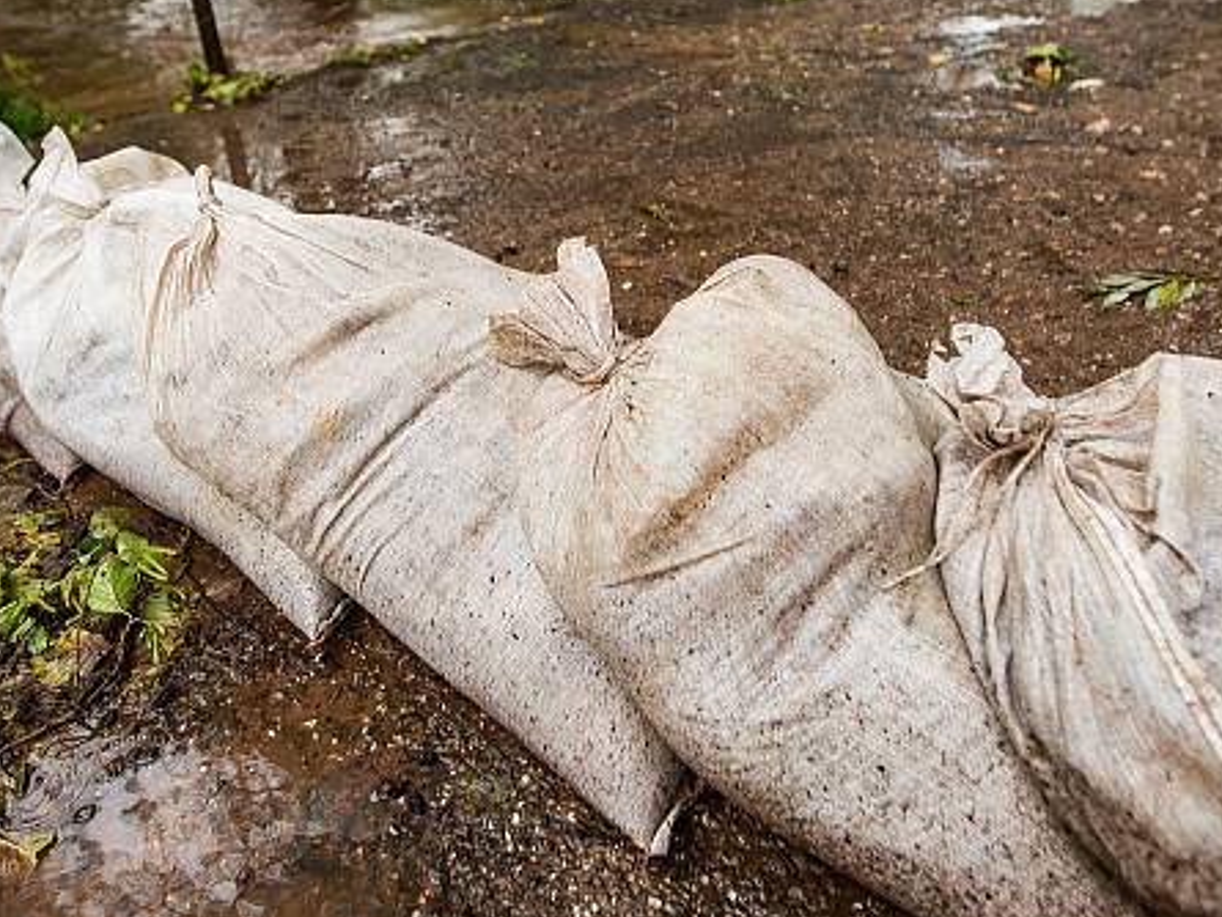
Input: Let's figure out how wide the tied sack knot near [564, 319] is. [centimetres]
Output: 9.1 cm
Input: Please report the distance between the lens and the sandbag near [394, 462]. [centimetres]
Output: 78.3 cm
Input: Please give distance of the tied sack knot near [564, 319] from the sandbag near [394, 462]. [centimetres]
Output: 15.8 cm
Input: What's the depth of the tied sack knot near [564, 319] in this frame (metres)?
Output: 0.756 m
